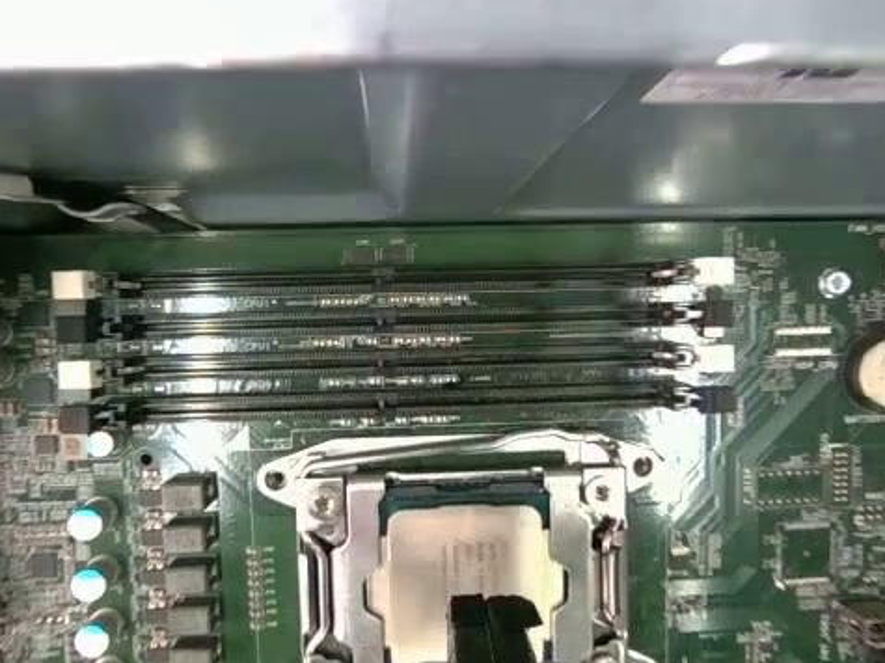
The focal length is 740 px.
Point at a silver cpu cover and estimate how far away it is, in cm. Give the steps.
Position in the image: (381, 568)
Endpoints: (303, 566), (625, 563)
Size in pixels = √((625 - 303)² + (566 - 563)²) = 322 px
Actual size ≈ 8.1 cm
Distance from the camera = focal length × actual size / size in pixels = 740 × 8.1 / 322 = 18.6 cm
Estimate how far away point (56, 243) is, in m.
0.180
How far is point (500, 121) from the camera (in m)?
0.094
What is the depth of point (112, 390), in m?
0.173
